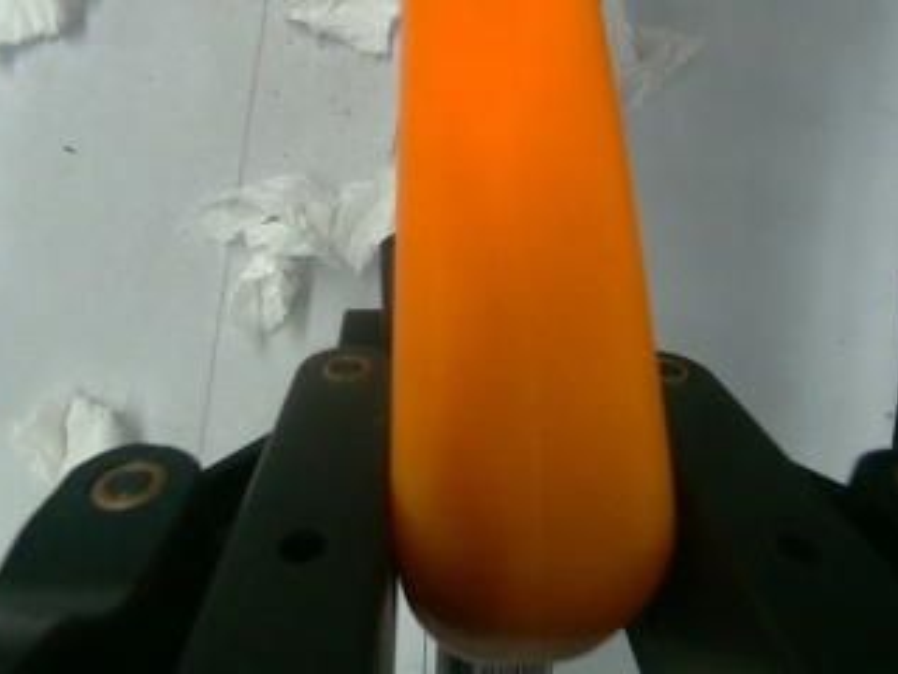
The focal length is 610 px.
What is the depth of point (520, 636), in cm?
6.3
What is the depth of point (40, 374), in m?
0.18
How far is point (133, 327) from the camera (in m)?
0.18
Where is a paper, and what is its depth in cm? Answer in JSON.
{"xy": [60, 439], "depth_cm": 18.2}
